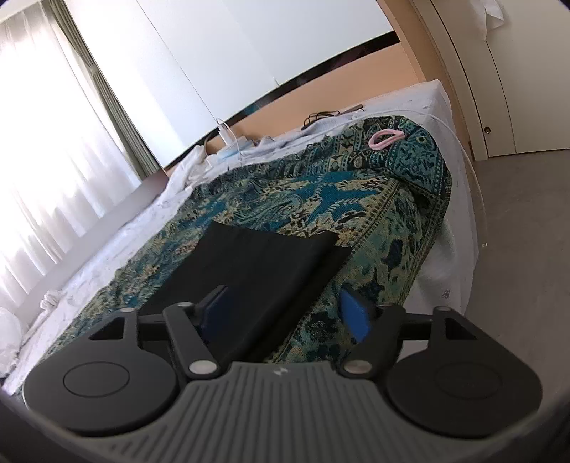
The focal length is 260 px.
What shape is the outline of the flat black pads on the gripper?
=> They have a rounded, roughly circular outline.
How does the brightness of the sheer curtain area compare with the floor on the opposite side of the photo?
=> The sheer curtain area is much brighter than the floor.
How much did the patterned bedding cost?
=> The photo can't show what the bedding cost, so I can't tell.
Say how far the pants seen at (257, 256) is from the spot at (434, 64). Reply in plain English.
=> It comes to 795 mm.
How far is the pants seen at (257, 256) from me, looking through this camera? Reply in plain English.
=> About 241 mm from the camera.
